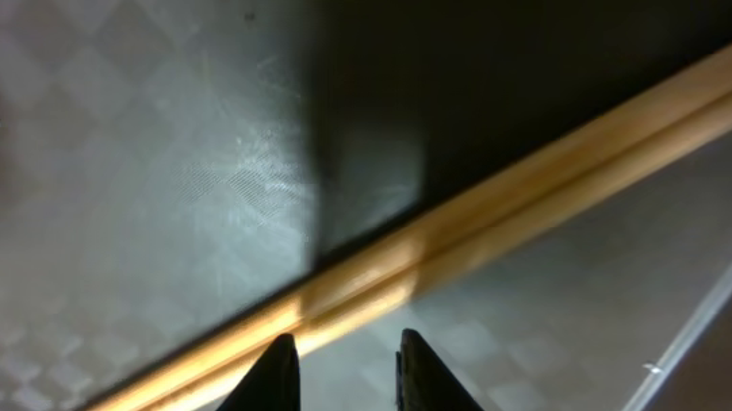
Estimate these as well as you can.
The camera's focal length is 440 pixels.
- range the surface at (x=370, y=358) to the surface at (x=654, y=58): 0.092 m
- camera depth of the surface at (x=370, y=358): 0.119 m
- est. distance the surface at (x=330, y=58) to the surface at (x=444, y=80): 0.021 m
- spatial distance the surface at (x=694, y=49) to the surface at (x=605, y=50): 0.014 m
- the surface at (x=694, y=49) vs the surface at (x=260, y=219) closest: The surface at (x=694, y=49)
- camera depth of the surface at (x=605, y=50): 0.077 m
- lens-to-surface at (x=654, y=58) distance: 0.077 m
